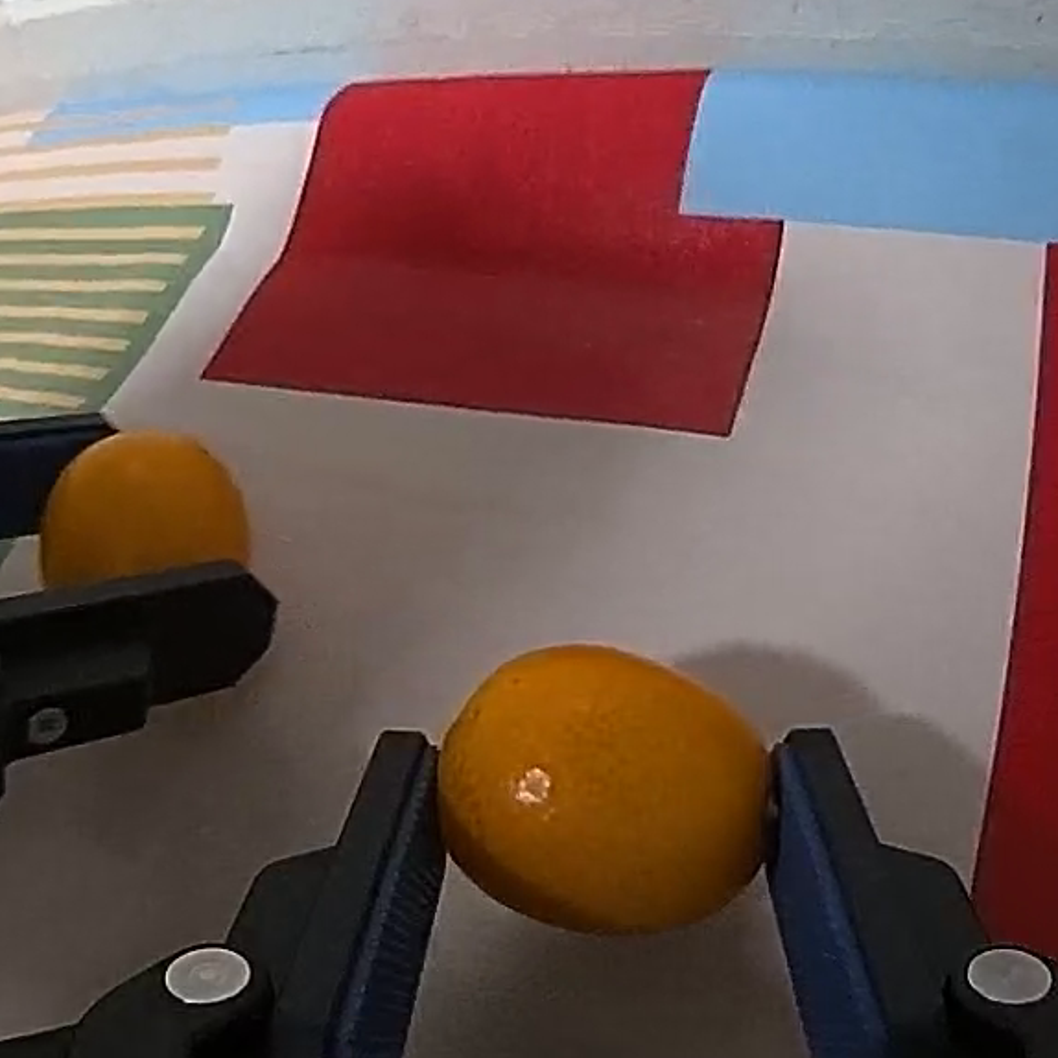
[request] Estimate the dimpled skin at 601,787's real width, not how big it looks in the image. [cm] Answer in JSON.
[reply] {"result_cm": 3.2}
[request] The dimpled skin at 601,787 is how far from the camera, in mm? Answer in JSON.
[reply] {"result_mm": 103}
